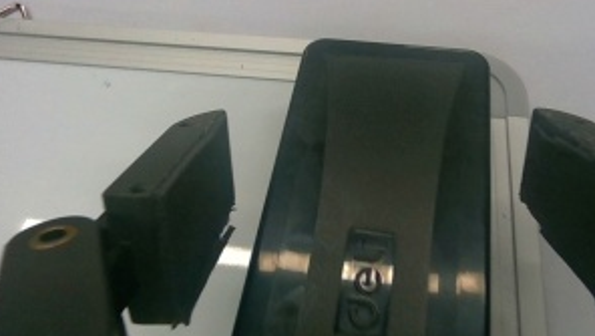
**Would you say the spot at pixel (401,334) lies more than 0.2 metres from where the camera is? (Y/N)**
N

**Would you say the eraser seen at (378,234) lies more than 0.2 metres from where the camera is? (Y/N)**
N

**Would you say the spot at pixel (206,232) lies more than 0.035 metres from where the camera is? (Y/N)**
Y

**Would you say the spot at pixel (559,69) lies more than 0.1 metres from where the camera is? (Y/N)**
Y

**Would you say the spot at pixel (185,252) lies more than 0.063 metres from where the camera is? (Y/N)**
Y

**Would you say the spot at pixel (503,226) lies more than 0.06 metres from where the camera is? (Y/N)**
Y

